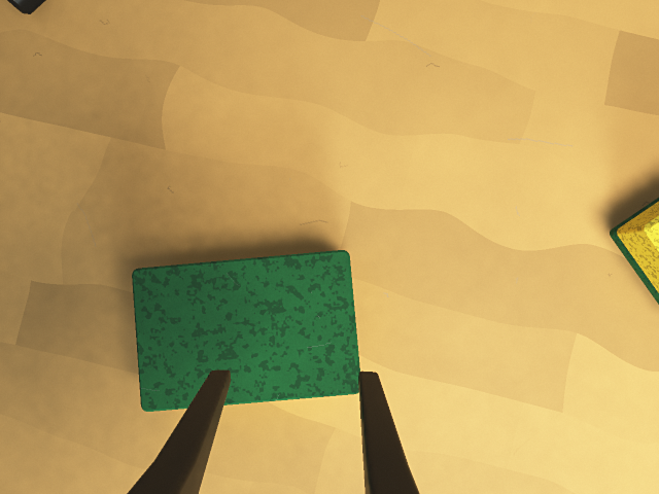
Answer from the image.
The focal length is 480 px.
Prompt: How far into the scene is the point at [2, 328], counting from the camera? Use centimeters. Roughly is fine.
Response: The point at [2, 328] sits about 26 cm away.

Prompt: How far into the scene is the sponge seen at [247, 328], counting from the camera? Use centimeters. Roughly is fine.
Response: The sponge seen at [247, 328] sits about 23 cm away.

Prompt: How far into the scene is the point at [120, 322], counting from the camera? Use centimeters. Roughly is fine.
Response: The point at [120, 322] sits about 26 cm away.

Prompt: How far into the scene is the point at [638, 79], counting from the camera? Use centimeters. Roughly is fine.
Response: The point at [638, 79] sits about 26 cm away.

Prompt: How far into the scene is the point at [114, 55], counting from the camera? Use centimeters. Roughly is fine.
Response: The point at [114, 55] sits about 27 cm away.

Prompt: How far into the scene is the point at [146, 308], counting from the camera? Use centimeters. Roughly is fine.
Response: The point at [146, 308] sits about 23 cm away.

